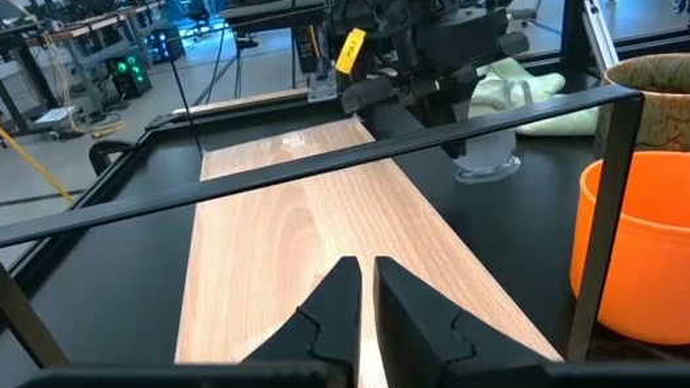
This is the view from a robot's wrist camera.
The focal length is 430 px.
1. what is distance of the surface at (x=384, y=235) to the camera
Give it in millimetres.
about 319 millimetres
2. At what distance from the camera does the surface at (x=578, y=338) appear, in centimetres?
about 19.9 centimetres
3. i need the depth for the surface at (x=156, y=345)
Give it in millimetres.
about 304 millimetres
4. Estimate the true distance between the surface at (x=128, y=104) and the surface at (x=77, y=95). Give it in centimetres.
about 48.6 centimetres
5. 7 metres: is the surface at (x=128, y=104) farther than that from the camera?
no
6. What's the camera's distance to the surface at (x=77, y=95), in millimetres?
about 4121 millimetres
